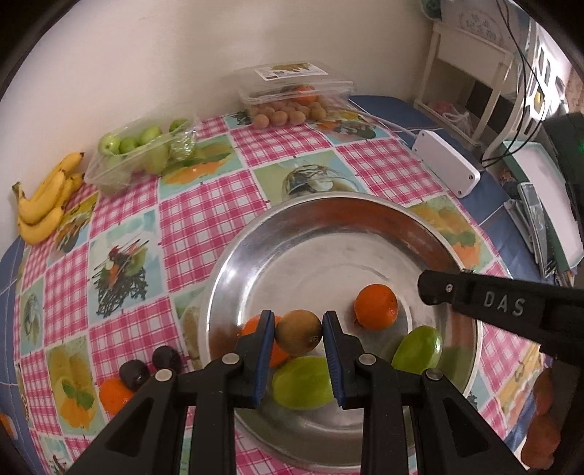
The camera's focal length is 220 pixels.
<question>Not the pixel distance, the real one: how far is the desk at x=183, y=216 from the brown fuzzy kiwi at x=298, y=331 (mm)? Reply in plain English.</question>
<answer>I get 196mm.</answer>
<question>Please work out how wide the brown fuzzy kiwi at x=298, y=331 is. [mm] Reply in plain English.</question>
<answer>Just about 24mm.</answer>
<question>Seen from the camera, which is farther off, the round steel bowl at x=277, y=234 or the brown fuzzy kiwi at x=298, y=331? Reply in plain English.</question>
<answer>The farther one is the round steel bowl.</answer>
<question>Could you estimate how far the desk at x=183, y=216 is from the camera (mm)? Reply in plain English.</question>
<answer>232mm or so.</answer>
